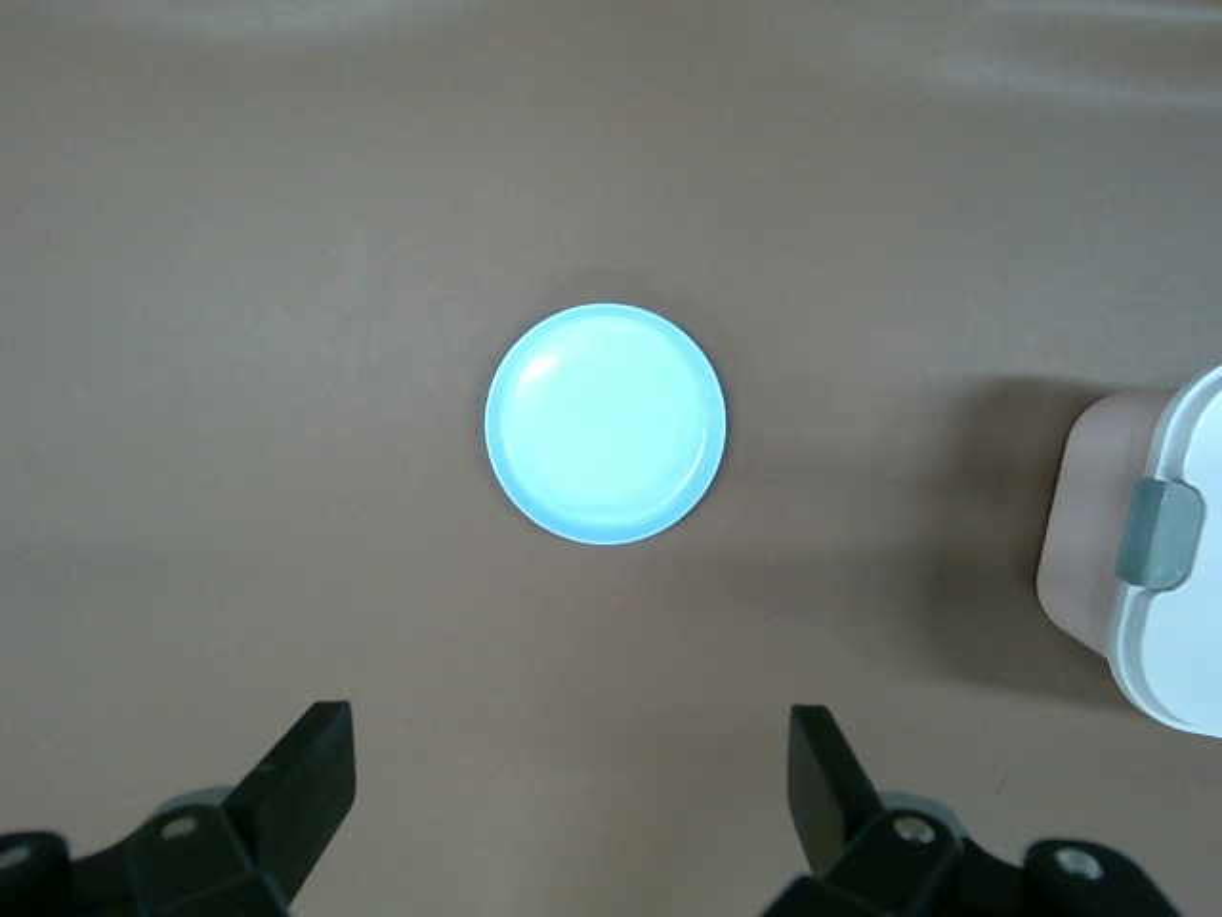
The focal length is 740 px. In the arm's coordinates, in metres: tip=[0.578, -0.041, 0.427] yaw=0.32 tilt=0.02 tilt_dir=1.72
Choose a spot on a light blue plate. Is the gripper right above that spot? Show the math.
Light blue plate: at (604, 421)
Spot straight below the gripper: (603, 510)
Gap right in the picture ≈ 0.001 m
Gap up in the picture ≈ 0.071 m
Picture right, in the arm's axes = (cos(yaw), sin(yaw)) = (cos(0.32), sin(0.32)) = (0.949, 0.315)
Picture up, in the arm's axes = (-sin(yaw), cos(yaw)) = (-0.315, 0.949)
Move = gap right × picture right + gap up × picture up = 0.001 × (0.949, 0.315) + 0.071 × (-0.315, 0.949) = (-0.021, 0.068) m
Goal = tip + move = (0.578, -0.041) + (-0.021, 0.068) = (0.557, 0.027) m
Distance to move = √((-0.021)² + 0.068²) = 0.071 m
Lined up (within 0.02 m)? 0.071 ≥ 0.02, so no
